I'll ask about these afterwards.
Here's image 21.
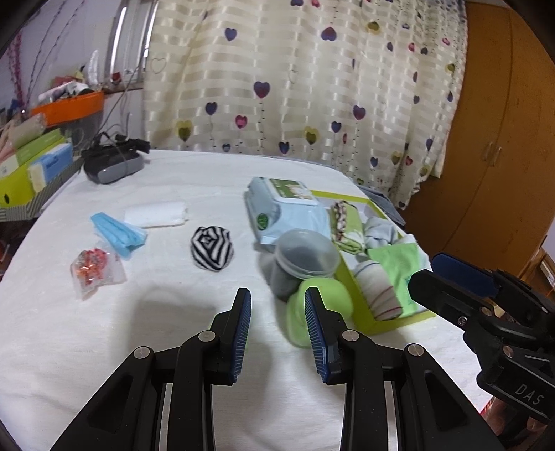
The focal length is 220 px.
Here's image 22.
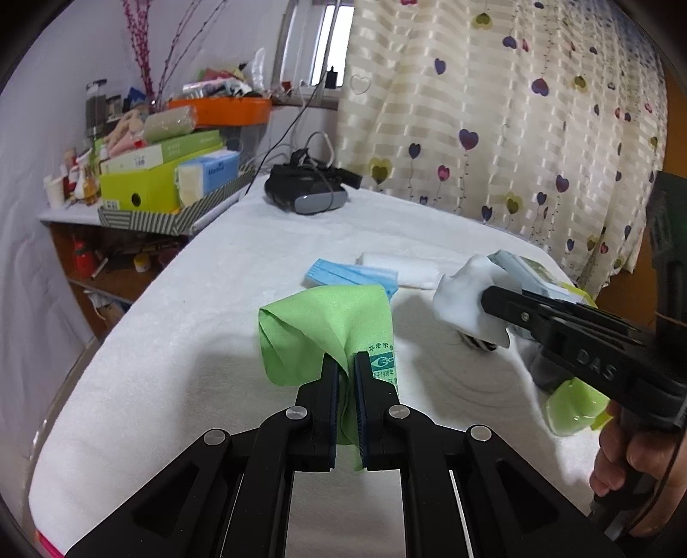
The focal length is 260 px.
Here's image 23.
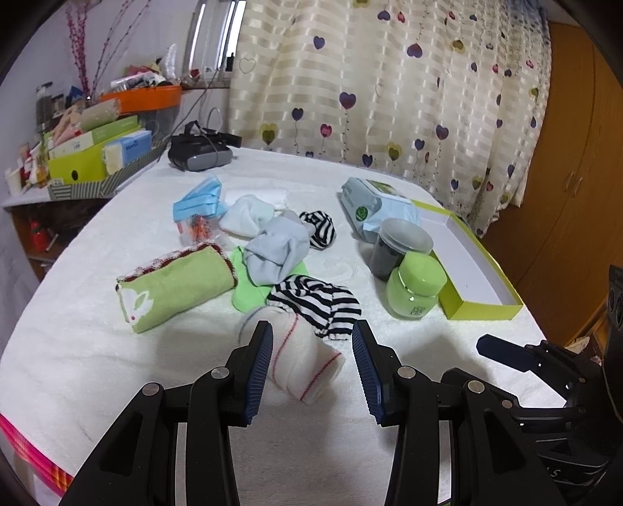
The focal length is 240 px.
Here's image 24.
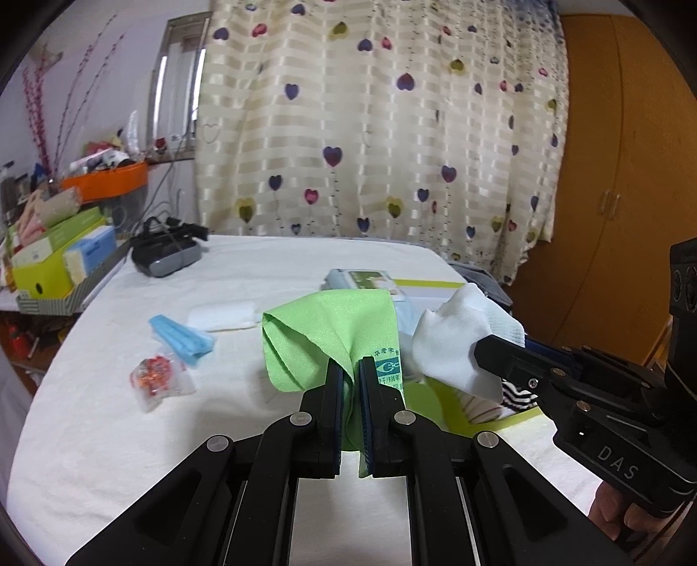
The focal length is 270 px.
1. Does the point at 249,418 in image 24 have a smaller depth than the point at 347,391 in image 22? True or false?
False.
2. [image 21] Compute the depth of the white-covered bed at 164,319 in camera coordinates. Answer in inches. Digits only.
7.2
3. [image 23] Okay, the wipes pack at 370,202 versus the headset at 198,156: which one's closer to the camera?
wipes pack
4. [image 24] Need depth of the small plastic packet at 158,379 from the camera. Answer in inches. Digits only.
8.4
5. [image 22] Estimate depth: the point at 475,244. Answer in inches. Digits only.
18.3
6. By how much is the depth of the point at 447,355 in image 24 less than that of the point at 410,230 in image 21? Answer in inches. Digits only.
36.0
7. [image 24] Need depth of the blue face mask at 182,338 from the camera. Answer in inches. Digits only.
10.2
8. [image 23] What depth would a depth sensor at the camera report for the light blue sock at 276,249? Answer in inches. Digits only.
8.9
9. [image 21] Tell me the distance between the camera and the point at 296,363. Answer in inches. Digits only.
7.0
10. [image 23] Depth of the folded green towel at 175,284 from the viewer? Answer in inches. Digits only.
7.2
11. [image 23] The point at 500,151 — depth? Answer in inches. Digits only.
28.9
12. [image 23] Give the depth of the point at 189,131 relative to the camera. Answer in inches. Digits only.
16.0
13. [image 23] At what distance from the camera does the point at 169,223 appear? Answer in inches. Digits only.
11.4
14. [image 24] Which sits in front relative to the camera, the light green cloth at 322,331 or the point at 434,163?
light green cloth at 322,331
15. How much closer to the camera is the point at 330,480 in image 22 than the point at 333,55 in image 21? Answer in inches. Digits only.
18.0
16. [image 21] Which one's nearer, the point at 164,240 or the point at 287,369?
point at 287,369
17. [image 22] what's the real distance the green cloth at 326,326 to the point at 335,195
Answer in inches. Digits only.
14.3
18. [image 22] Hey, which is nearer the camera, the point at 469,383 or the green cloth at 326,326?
green cloth at 326,326
